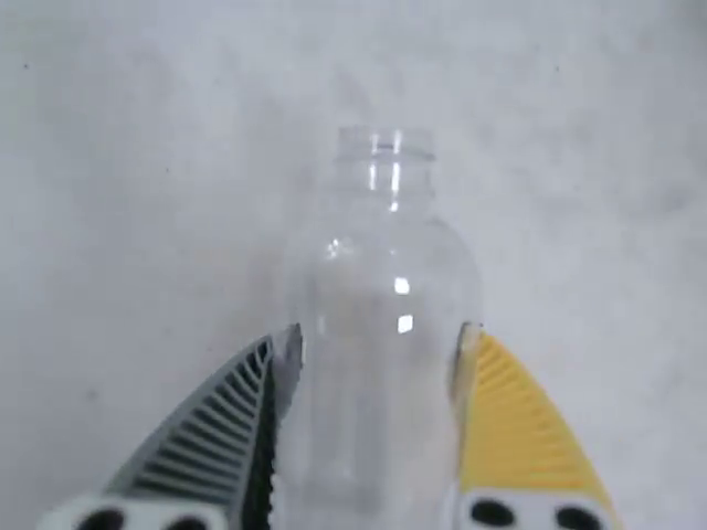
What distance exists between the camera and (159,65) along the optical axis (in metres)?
0.150

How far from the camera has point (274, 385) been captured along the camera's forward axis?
0.438ft

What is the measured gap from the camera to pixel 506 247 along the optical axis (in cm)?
13.6

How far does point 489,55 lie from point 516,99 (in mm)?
14

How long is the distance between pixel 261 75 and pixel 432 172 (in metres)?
0.057

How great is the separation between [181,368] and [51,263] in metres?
0.055

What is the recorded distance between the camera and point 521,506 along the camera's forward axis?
0.091 metres

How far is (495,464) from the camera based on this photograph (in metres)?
0.105

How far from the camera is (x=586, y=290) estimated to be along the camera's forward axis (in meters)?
0.133

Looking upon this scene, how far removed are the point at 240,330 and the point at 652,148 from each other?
0.404ft

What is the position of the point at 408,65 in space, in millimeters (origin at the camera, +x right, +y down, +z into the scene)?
(15, -56, 137)

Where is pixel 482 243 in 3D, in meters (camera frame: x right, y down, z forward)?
(0.035, -0.007, 0.137)

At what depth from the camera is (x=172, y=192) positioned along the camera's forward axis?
0.151 meters

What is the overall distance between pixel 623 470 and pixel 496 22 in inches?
4.90

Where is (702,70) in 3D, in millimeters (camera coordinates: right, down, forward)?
(88, -50, 125)

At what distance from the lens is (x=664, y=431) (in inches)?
5.20

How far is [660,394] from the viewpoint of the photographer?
0.432 ft

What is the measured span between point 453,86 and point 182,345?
0.109 metres
